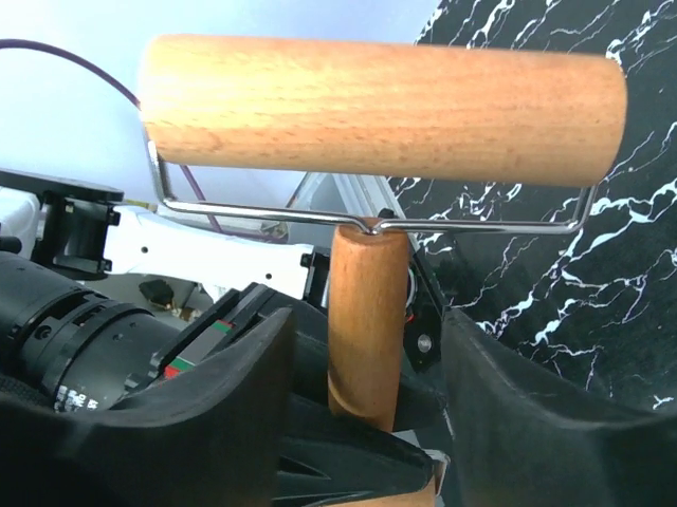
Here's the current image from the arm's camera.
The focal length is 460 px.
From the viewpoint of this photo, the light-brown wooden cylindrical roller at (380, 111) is 4 in away.
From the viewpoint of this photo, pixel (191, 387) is 3 in away.
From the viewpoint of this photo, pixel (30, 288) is 8 in away.
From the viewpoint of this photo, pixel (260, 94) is 4 in away.
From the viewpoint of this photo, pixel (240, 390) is 3 in away.
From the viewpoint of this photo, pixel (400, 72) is 4 in away.
